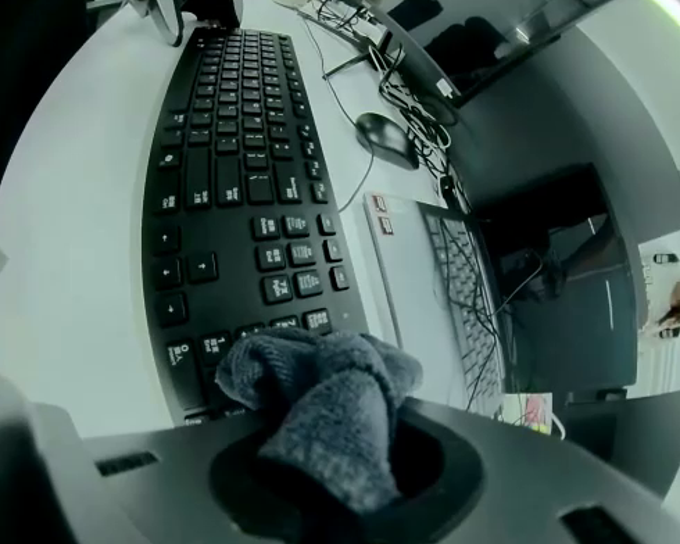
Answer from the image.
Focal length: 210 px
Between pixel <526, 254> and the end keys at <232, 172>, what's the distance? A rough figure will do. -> ~0.38 meters
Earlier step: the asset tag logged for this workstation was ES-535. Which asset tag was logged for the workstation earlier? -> ES-535
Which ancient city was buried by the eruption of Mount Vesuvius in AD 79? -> Pompeii was buried by that eruption, along with nearby towns such as Herculaneum.
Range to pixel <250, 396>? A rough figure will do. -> ~0.08 meters
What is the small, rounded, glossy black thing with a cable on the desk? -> A computer mouse
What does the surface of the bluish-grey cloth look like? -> It looks soft and fuzzy, like terry towelling.
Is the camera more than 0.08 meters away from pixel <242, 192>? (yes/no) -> Yes
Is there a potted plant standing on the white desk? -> No, I don't see a potted plant on the desk.
